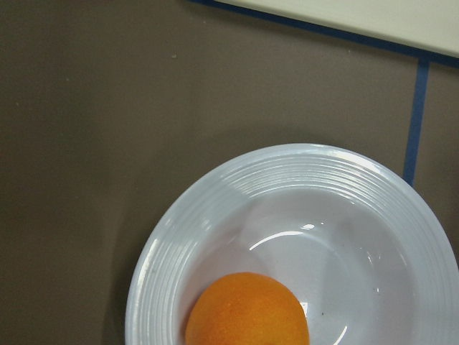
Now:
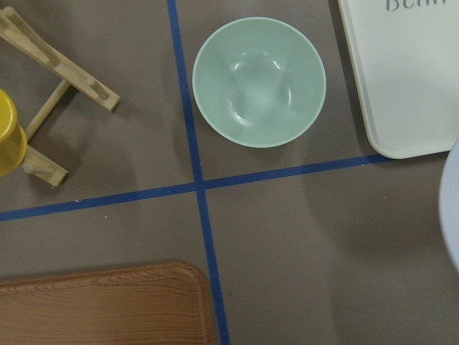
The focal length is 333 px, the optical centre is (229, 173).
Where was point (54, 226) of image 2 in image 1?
out of view
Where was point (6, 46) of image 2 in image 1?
out of view
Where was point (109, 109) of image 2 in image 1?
out of view
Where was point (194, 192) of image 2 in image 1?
out of view
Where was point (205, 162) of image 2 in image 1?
out of view
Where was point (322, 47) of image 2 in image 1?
out of view
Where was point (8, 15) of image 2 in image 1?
out of view
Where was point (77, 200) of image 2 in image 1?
out of view
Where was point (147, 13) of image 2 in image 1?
out of view
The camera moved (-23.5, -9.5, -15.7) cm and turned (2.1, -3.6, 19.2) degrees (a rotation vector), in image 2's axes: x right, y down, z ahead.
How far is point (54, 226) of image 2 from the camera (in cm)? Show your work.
Match in image 1: out of view, so can't triangulate
Depth ≈ 36.9 cm
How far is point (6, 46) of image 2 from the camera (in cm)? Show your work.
Match in image 1: out of view, so can't triangulate
Depth ≈ 38.3 cm
